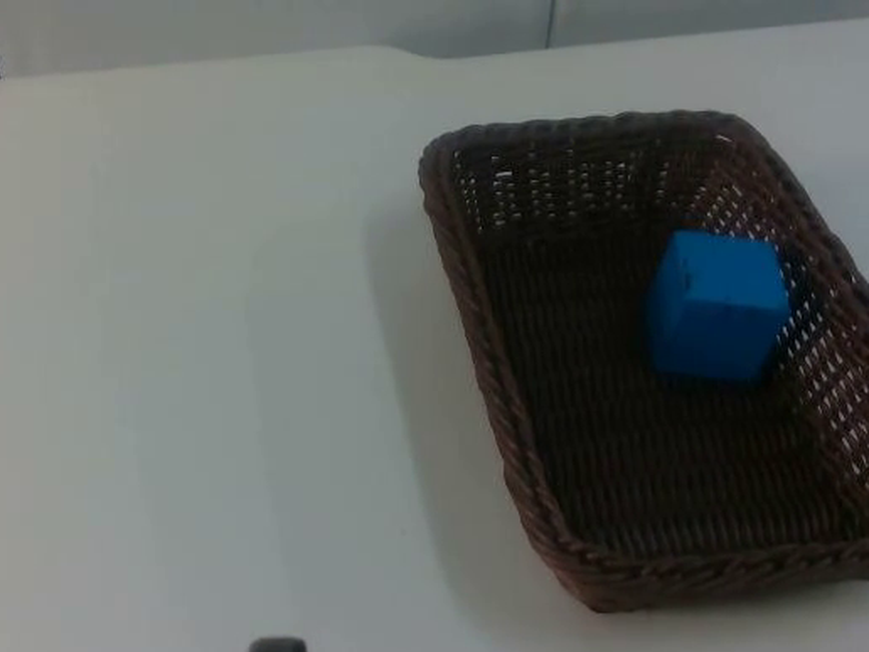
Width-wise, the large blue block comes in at 7.3 centimetres.
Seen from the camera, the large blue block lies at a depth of 48.4 centimetres.
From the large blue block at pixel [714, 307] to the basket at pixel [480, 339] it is 11.6 centimetres.
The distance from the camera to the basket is 45.8 centimetres.
